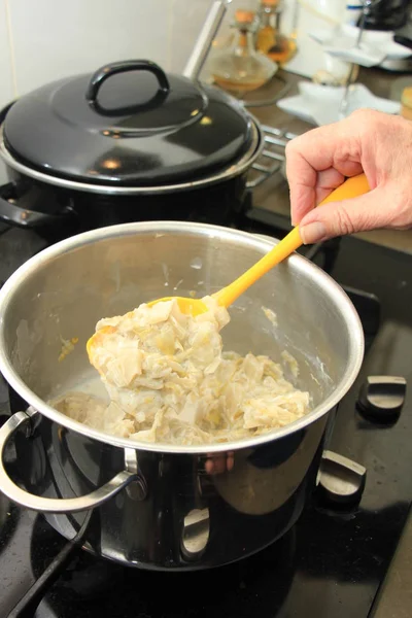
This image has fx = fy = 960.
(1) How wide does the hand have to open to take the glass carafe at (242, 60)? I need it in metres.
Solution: about 0.092 m
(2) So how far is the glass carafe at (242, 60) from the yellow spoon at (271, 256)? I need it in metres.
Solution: about 0.669 m
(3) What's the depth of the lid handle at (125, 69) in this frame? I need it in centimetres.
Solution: about 89.8 cm
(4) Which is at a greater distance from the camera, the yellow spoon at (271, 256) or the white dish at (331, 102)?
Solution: the white dish
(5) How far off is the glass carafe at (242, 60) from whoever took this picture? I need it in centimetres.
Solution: about 139.5 cm
